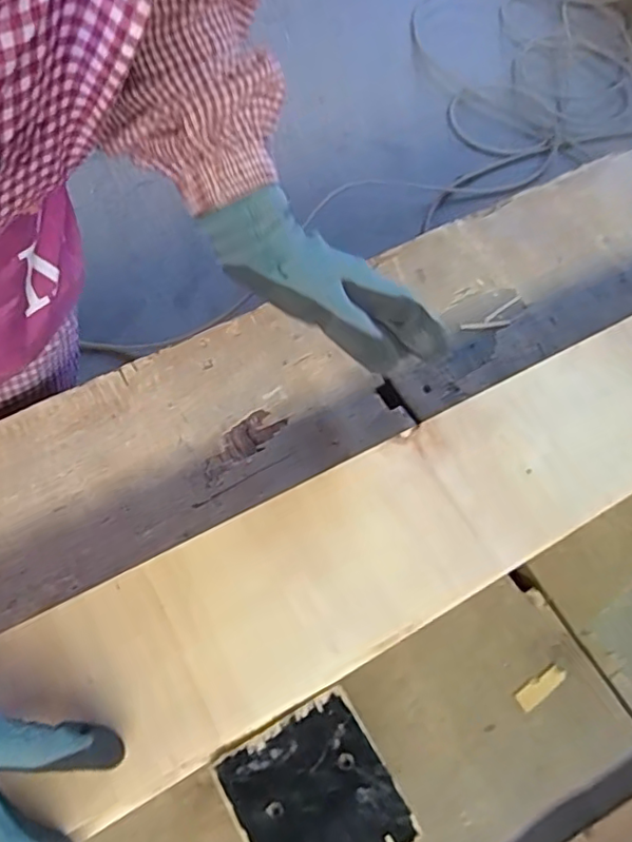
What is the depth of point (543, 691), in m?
0.465
